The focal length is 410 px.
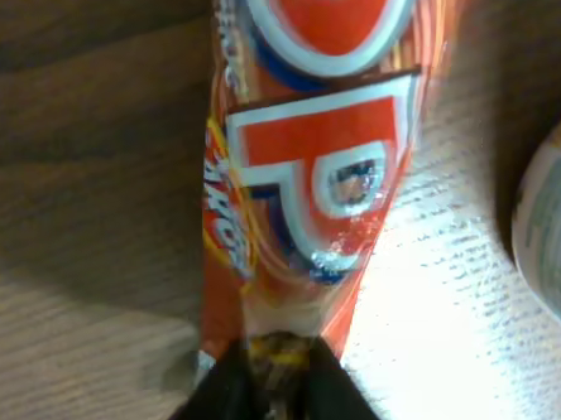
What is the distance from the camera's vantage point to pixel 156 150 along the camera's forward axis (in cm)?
8.4

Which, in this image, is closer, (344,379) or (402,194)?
(344,379)

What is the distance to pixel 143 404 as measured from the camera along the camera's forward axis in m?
0.111

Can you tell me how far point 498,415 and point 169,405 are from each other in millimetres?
97

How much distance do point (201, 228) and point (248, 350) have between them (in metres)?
0.028

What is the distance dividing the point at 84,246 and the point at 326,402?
2.44 inches

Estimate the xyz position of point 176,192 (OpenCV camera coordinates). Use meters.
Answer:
(-0.022, -0.004, 0.087)

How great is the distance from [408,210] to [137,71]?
0.210 feet

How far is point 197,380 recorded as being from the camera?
107 mm

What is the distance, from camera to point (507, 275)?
0.103 m

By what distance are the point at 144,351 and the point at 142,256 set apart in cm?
2.8

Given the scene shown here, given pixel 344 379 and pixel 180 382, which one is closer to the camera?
pixel 344 379

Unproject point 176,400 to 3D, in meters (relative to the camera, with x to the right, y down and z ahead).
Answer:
(-0.029, 0.052, 0.111)

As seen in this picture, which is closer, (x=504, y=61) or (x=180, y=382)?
(x=504, y=61)

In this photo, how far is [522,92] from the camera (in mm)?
85

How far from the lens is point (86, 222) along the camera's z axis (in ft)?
0.290

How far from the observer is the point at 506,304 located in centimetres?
10.7

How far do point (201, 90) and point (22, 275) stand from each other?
0.060 m

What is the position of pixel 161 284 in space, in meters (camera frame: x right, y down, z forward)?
(-0.028, 0.018, 0.096)

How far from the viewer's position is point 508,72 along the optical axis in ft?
0.274

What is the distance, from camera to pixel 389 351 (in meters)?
0.110
